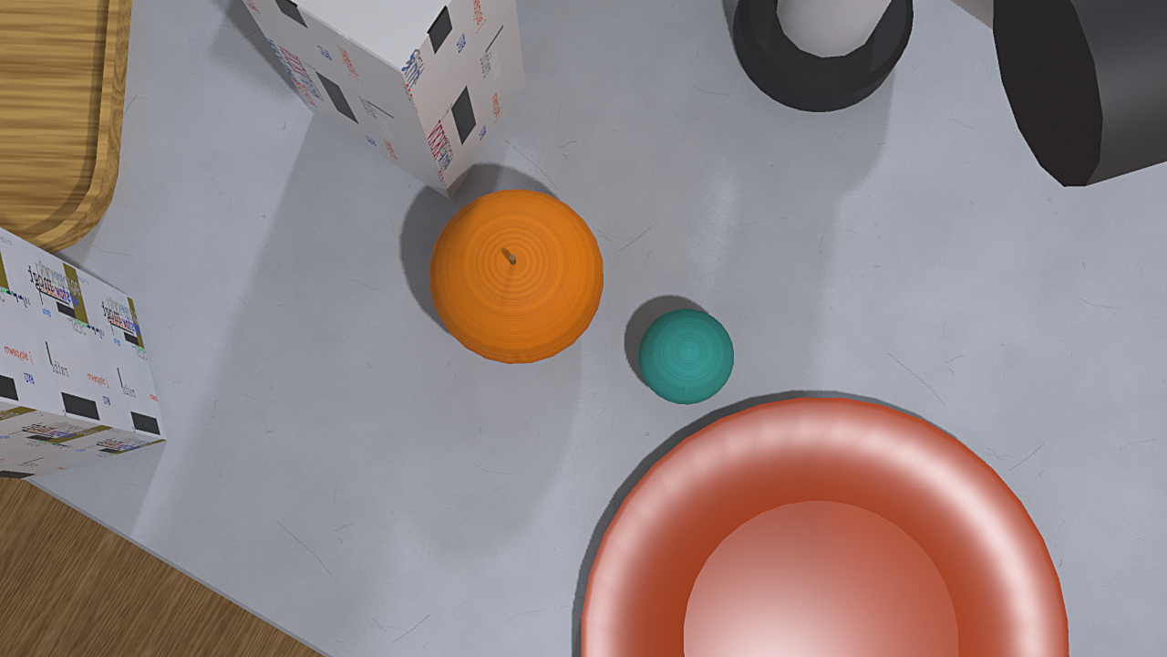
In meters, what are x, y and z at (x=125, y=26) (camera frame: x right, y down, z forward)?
(-0.215, -0.142, 0.706)

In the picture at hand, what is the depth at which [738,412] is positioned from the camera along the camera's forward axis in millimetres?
674

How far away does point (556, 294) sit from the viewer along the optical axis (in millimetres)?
630

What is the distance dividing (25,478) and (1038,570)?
456mm

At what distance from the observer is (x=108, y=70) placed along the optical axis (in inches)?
27.18

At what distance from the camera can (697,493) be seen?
0.672 meters

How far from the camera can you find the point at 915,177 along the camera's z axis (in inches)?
27.72

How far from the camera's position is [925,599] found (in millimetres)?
674

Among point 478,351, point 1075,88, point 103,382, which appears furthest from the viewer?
point 478,351

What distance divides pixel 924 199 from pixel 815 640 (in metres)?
0.210

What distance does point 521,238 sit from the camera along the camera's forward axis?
0.628 m

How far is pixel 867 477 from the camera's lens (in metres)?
0.676

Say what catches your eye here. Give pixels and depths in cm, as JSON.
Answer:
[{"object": "ball", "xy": [686, 356], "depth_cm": 64.9}]

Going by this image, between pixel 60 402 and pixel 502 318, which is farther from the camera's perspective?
pixel 502 318

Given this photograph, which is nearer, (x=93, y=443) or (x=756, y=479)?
(x=93, y=443)

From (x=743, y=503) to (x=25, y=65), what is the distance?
393 mm

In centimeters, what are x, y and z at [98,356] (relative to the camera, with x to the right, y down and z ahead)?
(-19.8, 1.1, 61.4)

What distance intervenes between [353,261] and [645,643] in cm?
22.0
